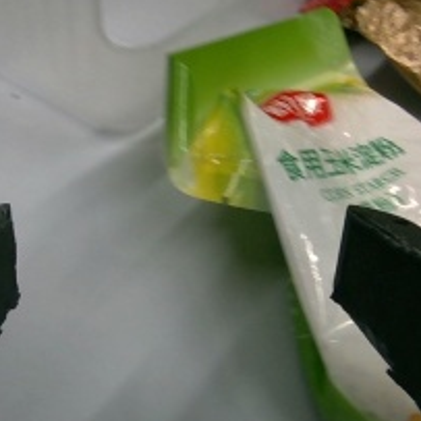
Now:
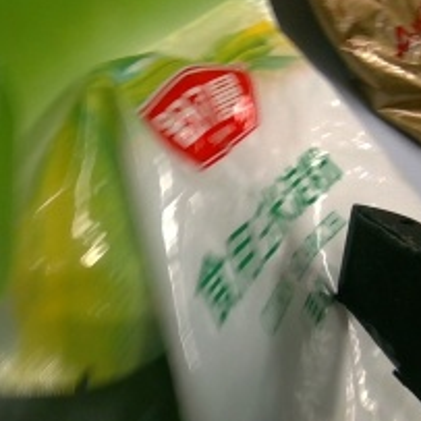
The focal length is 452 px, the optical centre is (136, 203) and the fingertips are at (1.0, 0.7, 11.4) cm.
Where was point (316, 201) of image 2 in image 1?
[381, 163]
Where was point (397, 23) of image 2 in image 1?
out of view
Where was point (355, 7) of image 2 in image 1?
out of view
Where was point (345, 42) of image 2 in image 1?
out of view
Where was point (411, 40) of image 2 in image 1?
out of view
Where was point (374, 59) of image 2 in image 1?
out of view
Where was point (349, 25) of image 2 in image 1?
out of view
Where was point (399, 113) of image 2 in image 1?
out of view
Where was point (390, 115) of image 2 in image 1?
out of view
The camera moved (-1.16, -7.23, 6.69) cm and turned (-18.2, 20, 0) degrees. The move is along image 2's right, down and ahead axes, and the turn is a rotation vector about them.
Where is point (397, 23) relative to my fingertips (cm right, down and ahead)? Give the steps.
Match in image 1: out of view, so can't triangulate
Estimated depth ≈ 18.3 cm
Right of the camera ≈ 10.7 cm
Down from the camera ≈ -7.4 cm
Offset = (right, down, depth) - fingertips = (10.7, -7.4, 18.3) - (1.0, 0.7, 11.4) = (9.7, -8.1, 6.9) cm
Between the fingers? no
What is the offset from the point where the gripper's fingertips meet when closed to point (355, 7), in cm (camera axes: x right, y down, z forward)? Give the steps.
Match in image 1: out of view, so can't triangulate
Estimated depth ≈ 17.5 cm
Right of the camera ≈ 8.6 cm
Down from the camera ≈ -7.7 cm
Offset = (right, down, depth) - fingertips = (8.6, -7.7, 17.5) - (1.0, 0.7, 11.4) = (7.6, -8.4, 6.1) cm
Between the fingers? no
